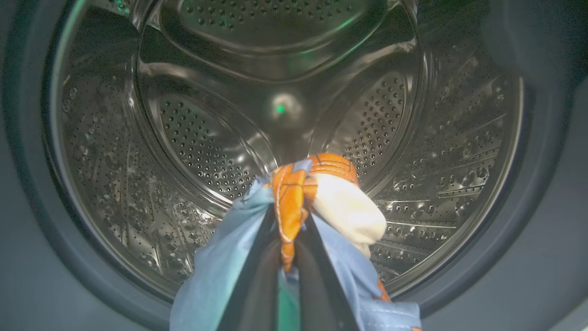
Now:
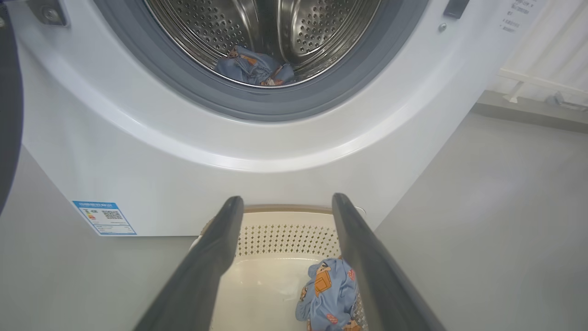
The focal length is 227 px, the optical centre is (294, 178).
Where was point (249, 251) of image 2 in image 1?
out of view
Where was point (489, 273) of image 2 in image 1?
out of view
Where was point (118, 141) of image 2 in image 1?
out of view
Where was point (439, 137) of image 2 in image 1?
out of view
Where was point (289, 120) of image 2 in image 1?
out of view
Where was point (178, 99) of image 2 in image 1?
out of view
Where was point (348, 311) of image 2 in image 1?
out of view
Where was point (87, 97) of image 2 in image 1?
out of view
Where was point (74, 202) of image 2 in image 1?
out of view
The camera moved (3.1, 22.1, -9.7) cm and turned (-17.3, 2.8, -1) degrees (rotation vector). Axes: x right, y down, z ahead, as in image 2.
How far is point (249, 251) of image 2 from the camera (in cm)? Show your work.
Same point in image 1: out of view, so can't triangulate
Estimated depth ≈ 46.7 cm
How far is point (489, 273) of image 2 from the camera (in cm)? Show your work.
Same point in image 1: out of view, so can't triangulate
Estimated depth ≈ 55.8 cm
